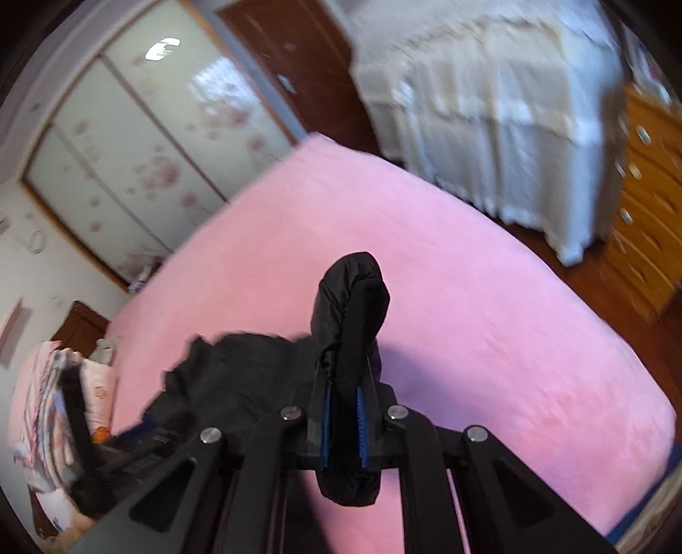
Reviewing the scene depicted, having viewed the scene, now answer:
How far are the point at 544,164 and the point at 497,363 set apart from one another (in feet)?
2.45

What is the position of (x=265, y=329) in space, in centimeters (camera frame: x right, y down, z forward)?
(-16.6, 7.9, 55.6)

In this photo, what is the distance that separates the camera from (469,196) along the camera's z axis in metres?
1.06

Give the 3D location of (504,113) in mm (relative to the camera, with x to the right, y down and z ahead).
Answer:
(522, -578, 559)

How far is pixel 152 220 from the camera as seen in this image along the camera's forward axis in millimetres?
1707

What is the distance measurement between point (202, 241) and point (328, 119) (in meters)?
1.93

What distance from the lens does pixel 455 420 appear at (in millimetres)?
282

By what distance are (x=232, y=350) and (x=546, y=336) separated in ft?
1.87

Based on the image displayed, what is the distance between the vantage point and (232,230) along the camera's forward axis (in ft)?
3.41

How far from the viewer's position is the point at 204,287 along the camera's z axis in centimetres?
85.6

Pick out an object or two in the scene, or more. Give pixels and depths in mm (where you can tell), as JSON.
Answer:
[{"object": "bed", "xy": [490, 320], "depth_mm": 331}, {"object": "wooden dresser", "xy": [644, 213]}, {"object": "sleeve cuff", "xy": [354, 307]}]

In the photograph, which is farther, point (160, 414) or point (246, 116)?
point (246, 116)

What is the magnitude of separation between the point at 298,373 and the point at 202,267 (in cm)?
80.5

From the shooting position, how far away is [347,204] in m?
0.67

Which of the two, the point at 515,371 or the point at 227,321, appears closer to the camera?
the point at 515,371

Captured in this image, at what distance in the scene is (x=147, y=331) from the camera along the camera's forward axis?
0.96 m

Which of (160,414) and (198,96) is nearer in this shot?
(160,414)

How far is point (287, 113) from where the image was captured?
1998mm
